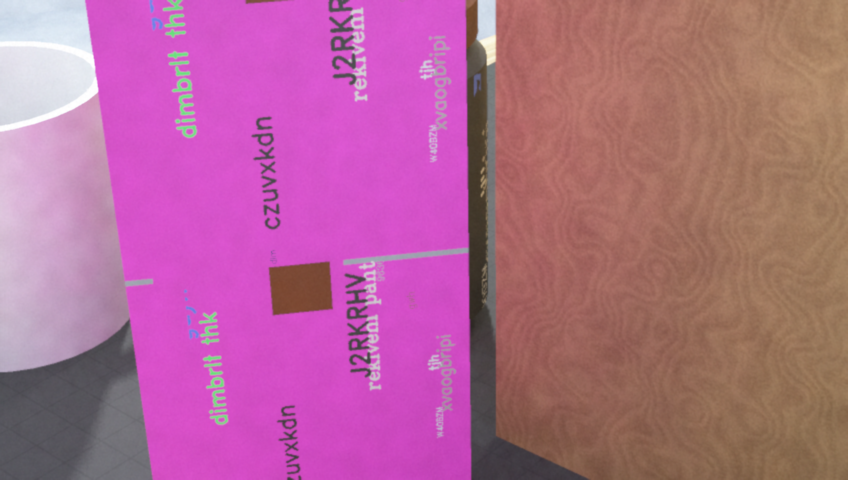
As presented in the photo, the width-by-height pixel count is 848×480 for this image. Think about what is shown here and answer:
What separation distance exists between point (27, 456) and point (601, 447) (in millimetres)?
152

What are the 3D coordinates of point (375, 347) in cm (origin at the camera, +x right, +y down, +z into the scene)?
(-1.0, 2.1, 28.7)

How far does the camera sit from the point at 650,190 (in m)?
0.323

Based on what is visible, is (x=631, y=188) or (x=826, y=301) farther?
(x=631, y=188)

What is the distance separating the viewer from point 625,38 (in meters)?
0.312

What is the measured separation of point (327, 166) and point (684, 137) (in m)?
0.086

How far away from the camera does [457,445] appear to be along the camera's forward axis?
30.2cm

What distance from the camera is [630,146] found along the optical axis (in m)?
0.322

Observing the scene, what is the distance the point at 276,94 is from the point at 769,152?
106 mm

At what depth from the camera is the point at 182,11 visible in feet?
0.817

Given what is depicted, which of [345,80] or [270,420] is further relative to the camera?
[270,420]

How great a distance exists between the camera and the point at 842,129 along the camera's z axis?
11.27 inches

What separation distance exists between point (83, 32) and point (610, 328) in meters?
1.635

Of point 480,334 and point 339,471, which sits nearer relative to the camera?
point 339,471

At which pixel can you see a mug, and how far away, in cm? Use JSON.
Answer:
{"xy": [54, 210], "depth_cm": 40.7}

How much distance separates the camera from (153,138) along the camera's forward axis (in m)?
0.259

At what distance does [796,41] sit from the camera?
285 millimetres

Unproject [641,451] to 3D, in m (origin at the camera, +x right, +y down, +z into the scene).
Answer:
(0.053, 0.052, 0.356)
